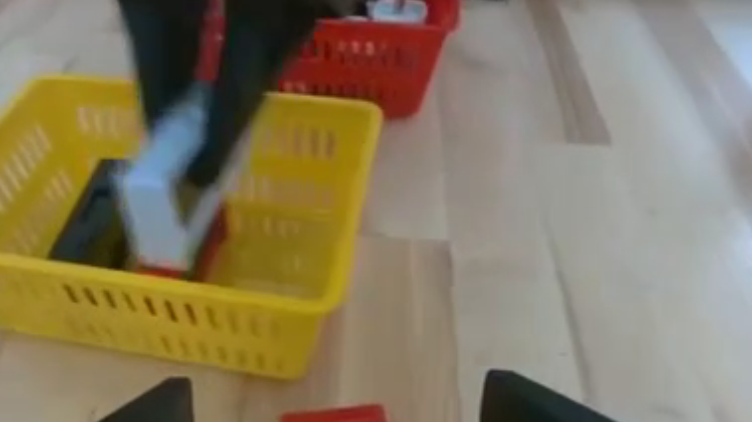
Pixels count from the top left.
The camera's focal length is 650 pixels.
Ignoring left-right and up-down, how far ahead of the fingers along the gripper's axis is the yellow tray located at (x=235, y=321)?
Roughly 94 mm.
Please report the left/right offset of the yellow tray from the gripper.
27 mm to the left.
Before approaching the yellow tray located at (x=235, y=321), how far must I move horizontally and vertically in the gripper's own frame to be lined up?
27 mm to the left, 26 mm down.
